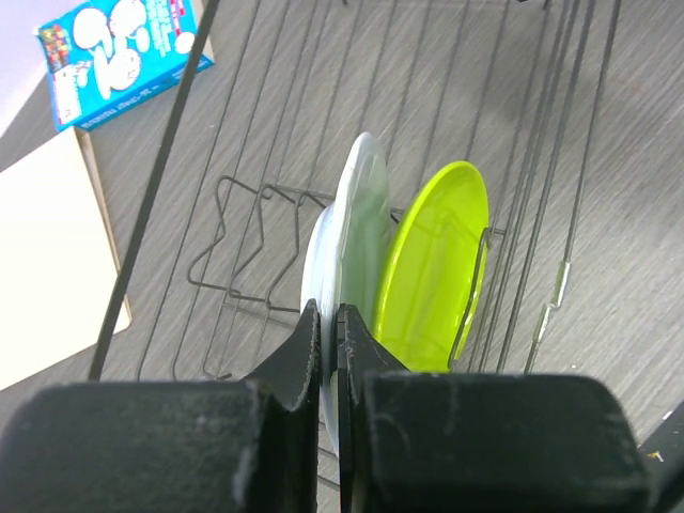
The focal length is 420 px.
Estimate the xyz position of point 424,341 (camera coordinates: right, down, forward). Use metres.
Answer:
(0.050, 0.051, 0.258)

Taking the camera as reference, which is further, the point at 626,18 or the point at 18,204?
the point at 18,204

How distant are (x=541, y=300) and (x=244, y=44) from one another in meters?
0.361

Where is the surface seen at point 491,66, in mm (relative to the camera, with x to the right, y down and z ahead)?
(119, -155, 336)

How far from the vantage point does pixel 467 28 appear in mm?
348

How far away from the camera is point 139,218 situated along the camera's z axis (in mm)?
426

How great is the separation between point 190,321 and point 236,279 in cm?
6.0

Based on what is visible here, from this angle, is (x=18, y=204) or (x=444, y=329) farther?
(x=18, y=204)

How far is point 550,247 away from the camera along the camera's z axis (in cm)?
30.1

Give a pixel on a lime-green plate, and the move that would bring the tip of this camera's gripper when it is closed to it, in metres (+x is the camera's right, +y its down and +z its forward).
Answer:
(433, 278), offset (0.057, -0.007, 0.099)

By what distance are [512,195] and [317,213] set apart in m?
0.158

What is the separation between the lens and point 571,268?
0.965 ft

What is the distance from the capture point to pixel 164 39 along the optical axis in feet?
1.397

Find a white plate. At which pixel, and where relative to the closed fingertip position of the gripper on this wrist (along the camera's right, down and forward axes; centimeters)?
(359, 215), offset (1.1, -3.7, 3.6)

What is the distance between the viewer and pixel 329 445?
32.6cm

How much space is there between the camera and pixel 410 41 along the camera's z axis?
0.362 m

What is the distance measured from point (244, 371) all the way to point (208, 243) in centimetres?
12.4

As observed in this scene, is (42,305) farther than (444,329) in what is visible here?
Yes

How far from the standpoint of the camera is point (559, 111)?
1.032 feet
